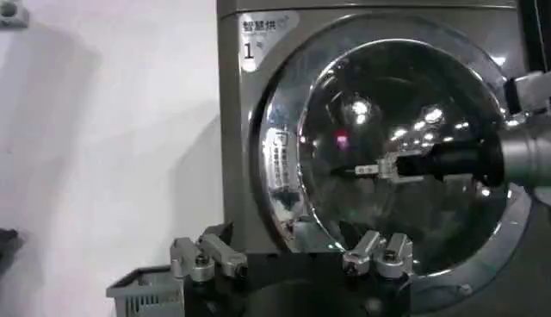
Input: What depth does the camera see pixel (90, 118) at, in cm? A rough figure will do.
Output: 128 centimeters
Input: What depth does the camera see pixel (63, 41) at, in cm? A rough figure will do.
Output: 131 centimeters
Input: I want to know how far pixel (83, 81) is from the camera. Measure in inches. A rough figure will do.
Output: 51 inches
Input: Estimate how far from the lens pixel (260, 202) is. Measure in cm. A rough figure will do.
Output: 54 centimeters
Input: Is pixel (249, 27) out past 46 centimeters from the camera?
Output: yes
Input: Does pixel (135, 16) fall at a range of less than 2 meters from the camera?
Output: yes
